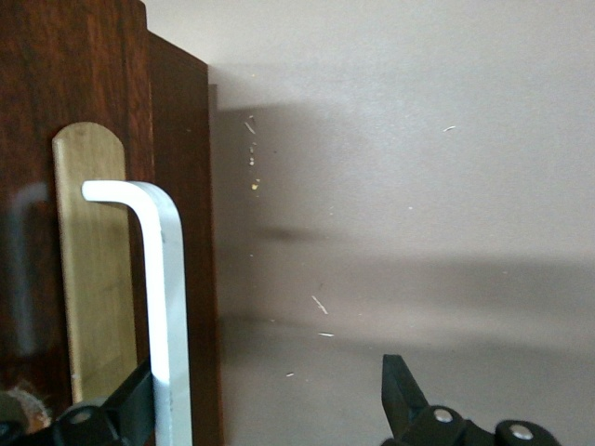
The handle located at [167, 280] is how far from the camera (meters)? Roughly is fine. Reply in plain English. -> The handle located at [167, 280] has a depth from the camera of 0.13 m.
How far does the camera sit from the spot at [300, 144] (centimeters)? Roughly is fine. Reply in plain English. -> The spot at [300, 144] appears at a camera distance of 26 cm.
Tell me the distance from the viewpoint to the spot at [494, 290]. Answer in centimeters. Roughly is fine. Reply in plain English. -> Along the camera's viewing axis, the spot at [494, 290] is 23 cm out.
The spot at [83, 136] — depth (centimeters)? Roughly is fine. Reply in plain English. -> In this image, the depth of the spot at [83, 136] is roughly 14 cm.
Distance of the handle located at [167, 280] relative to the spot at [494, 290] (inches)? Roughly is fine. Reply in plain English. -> Going straight from the spot at [494, 290] to the handle located at [167, 280] covers 8 in.
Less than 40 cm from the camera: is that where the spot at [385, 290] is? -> Yes.
